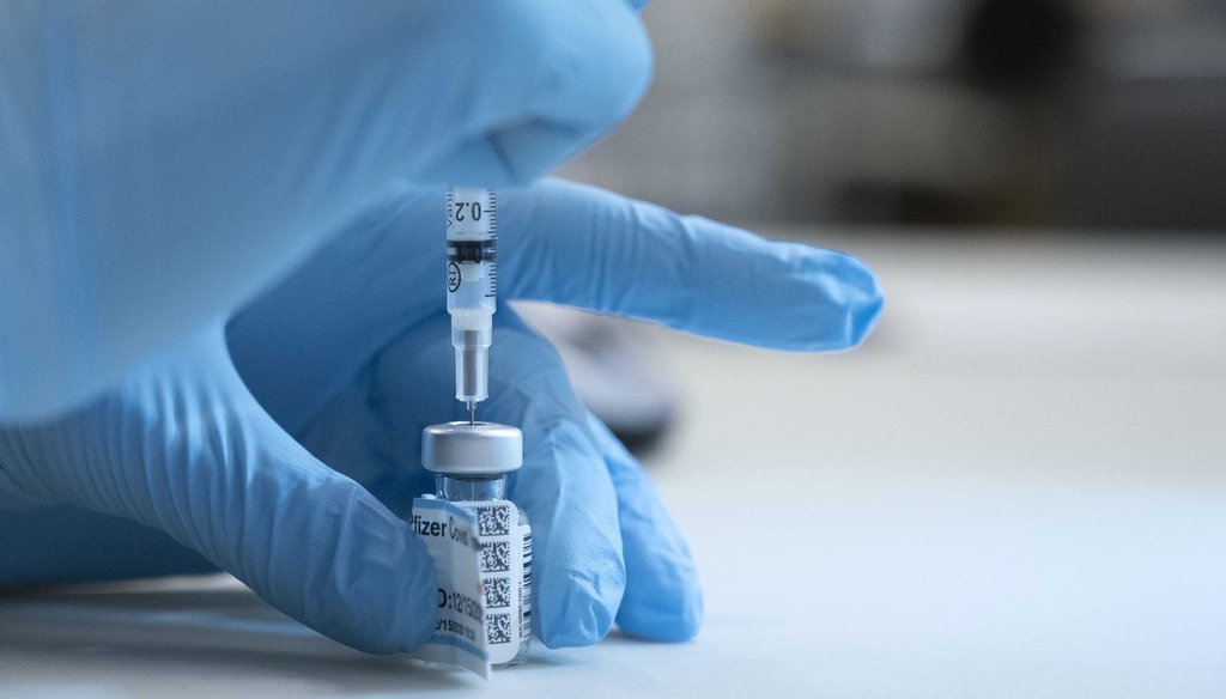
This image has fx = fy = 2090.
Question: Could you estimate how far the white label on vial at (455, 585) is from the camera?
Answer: 270 mm

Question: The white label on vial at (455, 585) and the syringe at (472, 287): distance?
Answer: 42 mm

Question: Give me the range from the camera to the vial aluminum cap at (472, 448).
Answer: 273 mm

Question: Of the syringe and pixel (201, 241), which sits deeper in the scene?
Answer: The syringe

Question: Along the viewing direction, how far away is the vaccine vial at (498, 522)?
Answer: 268 mm

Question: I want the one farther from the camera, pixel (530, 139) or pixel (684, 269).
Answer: Pixel (684, 269)

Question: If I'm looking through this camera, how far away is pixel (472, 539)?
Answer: 266 mm

